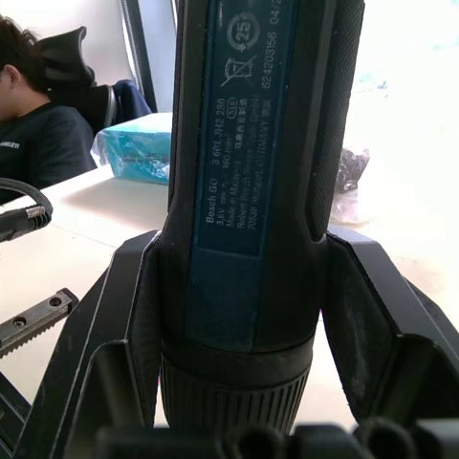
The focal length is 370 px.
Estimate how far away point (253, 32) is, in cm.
6.2
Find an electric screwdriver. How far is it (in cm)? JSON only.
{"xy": [265, 66], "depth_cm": 6.3}
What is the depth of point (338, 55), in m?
0.063
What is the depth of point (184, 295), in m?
0.078
